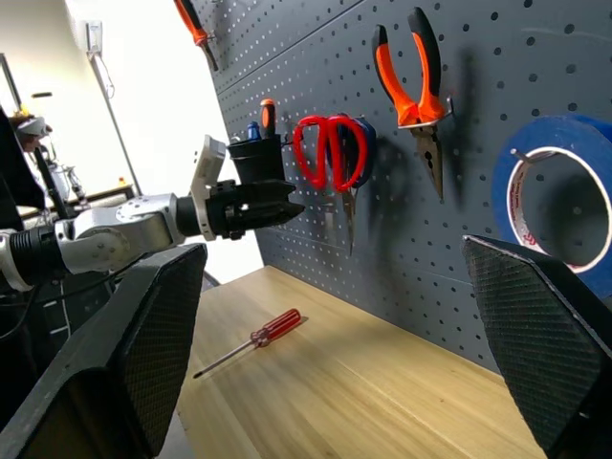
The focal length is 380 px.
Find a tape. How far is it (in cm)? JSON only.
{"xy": [579, 138], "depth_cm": 20.5}
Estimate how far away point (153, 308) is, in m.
0.068
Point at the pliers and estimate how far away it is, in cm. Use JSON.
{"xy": [419, 119], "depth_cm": 31.6}
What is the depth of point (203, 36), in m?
0.693
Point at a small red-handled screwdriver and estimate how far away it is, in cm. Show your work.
Pixel: (288, 320)
Edge pixels: (196, 378), (299, 313)
Size in the image = √((299 - 196)² + (378 - 313)²) = 122 px
True size ≈ 17.8 cm
Distance from the camera = focal length × true size / size in the image = 380 × 17.8 / 122 = 55.4 cm
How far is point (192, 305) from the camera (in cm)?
9.2
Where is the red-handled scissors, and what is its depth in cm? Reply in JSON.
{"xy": [328, 124], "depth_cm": 41.1}
